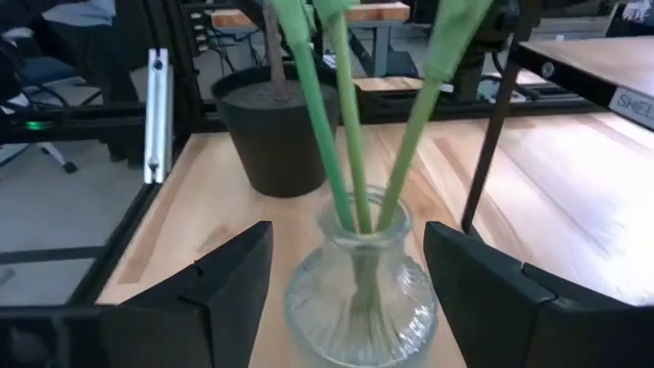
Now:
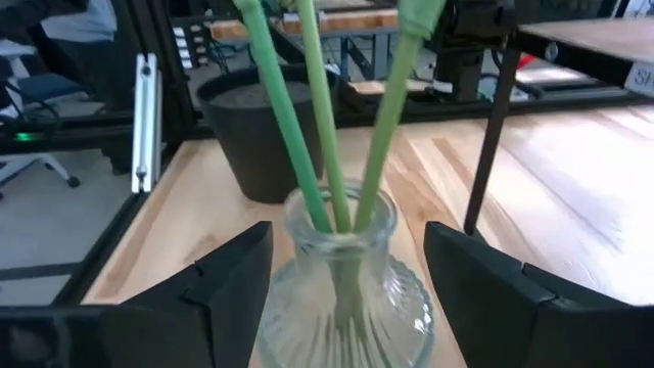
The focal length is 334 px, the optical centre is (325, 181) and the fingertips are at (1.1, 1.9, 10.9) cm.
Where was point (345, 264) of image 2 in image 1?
[366, 259]
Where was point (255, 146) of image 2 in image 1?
[268, 144]
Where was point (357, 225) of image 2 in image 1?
[378, 227]
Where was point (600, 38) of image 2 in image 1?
[591, 60]
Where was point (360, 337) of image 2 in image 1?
[378, 321]
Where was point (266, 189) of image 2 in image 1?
[276, 184]
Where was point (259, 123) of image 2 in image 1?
[272, 122]
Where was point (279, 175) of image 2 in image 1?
[290, 171]
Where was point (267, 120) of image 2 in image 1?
[280, 120]
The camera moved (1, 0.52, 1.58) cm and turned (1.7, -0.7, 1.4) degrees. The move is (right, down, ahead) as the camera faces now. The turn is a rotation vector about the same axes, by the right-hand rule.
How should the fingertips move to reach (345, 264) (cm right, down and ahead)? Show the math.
Same point in image 1: (366, 259)
Lens distortion: small
Without the rotation = (366, 259) rotated by (-1.7, 0.7, -1.4) degrees = (373, 269)
Parallax in x = 373 − 345 = 28 px
Pixels from centre = 373 − 325 = 48 px
Depth = (focal length × move right − pixels from centre × move ahead) ÷ parallax = (334 × 1 − 48 × 1.58) ÷ 28 = (334 − 75.84) ÷ 28 = 258.16 ÷ 28 = 9.2 cm
Right of the camera = (x − centre x) × depth ÷ focal length = (345 − 325) × 9.2 ÷ 334 = 0.6 cm
Down from the camera = (y − centre y) × depth ÷ focal length = (264 − 181) × 9.2 ÷ 334 = 2.3 cm
From the fingertips = (right, down, depth) − fingertips = (0.6, 2.3, 9.2) − (1.1, 1.9, 10.9) = (-0.5, 0.4, -1.7) cm
Would the fingertips close on that exact spot? yes
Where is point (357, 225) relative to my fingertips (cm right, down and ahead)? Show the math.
Same point in image 1: (378, 227)
Lens distortion: small
Without the rotation = (378, 227) rotated by (-1.7, 0.7, -1.4) degrees = (384, 236)
Parallax in x = 384 − 357 = 27 px
Pixels from centre = 384 − 325 = 59 px
Depth = (focal length × move right − pixels from centre × move ahead) ÷ parallax = (334 × 1 − 59 × 1.58) ÷ 27 = (334 − 93.22) ÷ 27 = 240.78 ÷ 27 = 8.9 cm
Right of the camera = (x − centre x) × depth ÷ focal length = (357 − 325) × 8.9 ÷ 334 = 0.9 cm
Down from the camera = (y − centre y) × depth ÷ focal length = (225 − 181) × 8.9 ÷ 334 = 1.2 cm
From the fingertips = (right, down, depth) − fingertips = (0.9, 1.2, 8.9) − (1.1, 1.9, 10.9) = (-0.2, -0.7, -2.0) cm
Would the fingertips close on that exact spot? maybe
